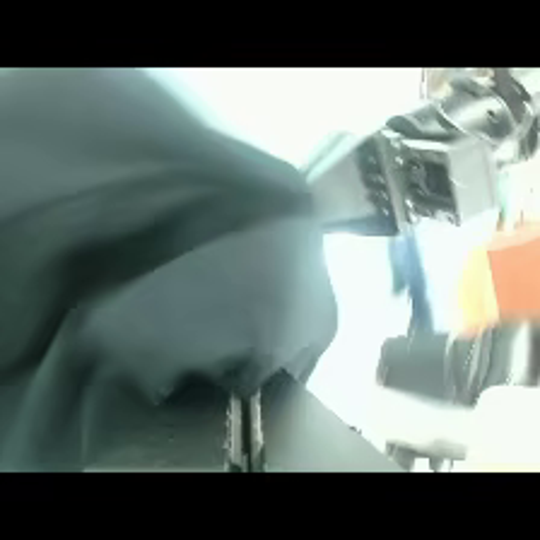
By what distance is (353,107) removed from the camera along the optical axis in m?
0.619

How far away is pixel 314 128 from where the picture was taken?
1.776 feet

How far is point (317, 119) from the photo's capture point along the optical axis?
1.794 feet
